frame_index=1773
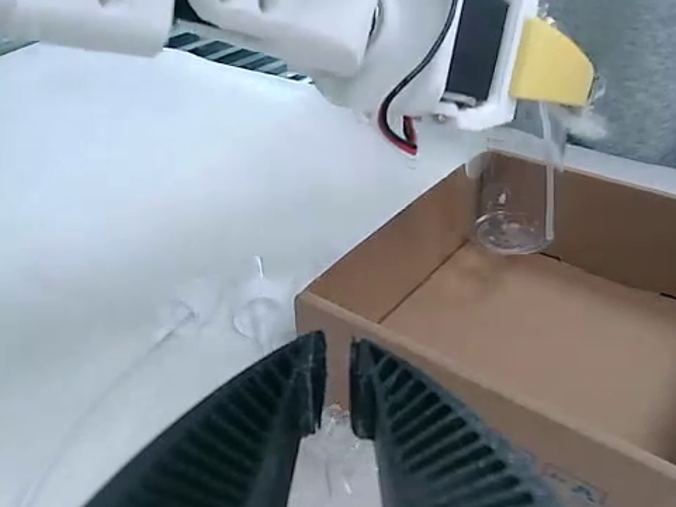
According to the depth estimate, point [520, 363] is 336mm from the camera.
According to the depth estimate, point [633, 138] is 499mm from the camera.
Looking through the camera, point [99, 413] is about 298mm away.
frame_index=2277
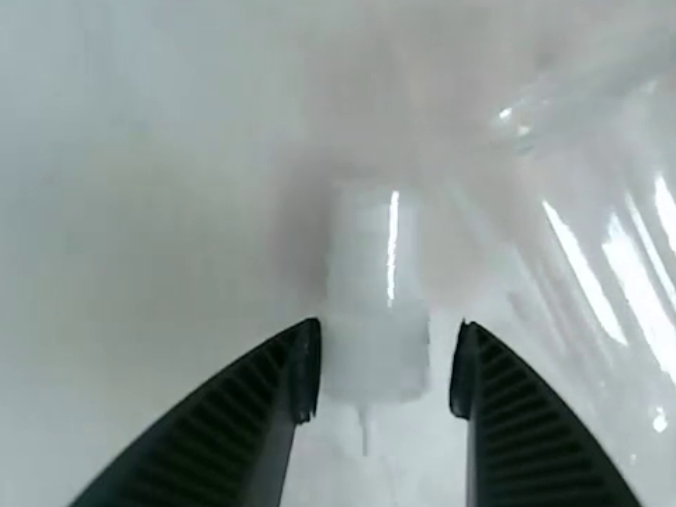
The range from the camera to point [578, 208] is 131mm.
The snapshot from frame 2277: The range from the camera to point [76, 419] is 146mm.
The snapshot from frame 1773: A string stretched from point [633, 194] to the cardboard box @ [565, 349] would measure 98mm.
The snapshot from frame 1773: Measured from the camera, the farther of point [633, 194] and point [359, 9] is point [633, 194].
